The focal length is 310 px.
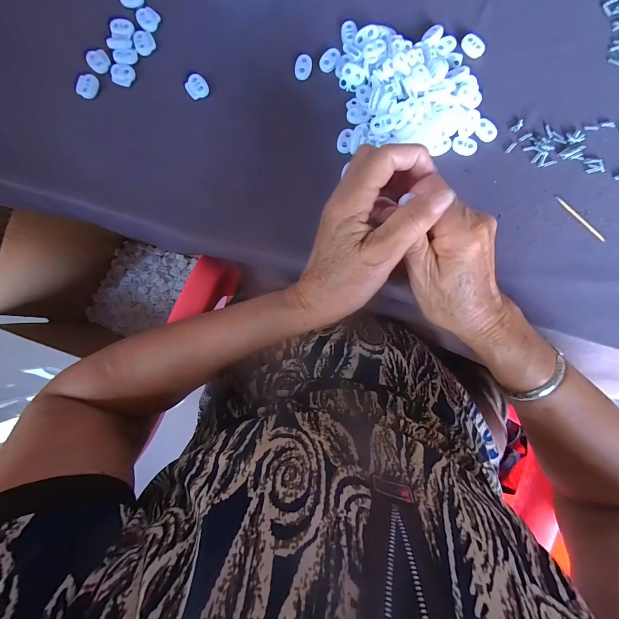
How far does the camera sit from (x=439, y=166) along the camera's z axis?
29.1 centimetres

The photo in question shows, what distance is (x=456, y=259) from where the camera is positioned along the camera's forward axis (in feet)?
0.659

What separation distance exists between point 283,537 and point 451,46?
41.3 centimetres

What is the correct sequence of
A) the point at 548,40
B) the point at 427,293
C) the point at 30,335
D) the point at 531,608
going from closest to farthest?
1. the point at 531,608
2. the point at 427,293
3. the point at 548,40
4. the point at 30,335

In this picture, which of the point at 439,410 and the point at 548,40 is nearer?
the point at 439,410

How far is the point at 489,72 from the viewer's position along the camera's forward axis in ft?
0.960

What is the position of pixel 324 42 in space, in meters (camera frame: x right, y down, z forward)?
(0.016, -0.290, 0.332)

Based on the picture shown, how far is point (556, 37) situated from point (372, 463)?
0.422 m

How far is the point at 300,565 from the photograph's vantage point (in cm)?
13.7

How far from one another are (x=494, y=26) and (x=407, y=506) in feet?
1.385

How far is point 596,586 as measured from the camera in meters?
0.221

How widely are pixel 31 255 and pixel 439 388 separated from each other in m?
0.770

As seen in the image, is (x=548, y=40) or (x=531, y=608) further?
(x=548, y=40)

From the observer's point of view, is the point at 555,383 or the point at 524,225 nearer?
the point at 555,383

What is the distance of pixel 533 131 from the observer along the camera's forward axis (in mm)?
289

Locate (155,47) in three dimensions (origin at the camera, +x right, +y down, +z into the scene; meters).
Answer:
(-0.152, -0.259, 0.301)

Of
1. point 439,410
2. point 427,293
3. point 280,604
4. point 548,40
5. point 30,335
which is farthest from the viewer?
point 30,335

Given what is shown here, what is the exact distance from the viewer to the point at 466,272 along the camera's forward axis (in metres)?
0.204

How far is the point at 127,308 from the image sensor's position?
726 mm

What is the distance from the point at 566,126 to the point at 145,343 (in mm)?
429

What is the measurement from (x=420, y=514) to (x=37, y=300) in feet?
2.544

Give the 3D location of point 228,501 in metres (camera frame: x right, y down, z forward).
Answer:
(-0.042, 0.100, 0.159)

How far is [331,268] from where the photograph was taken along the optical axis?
0.202 metres
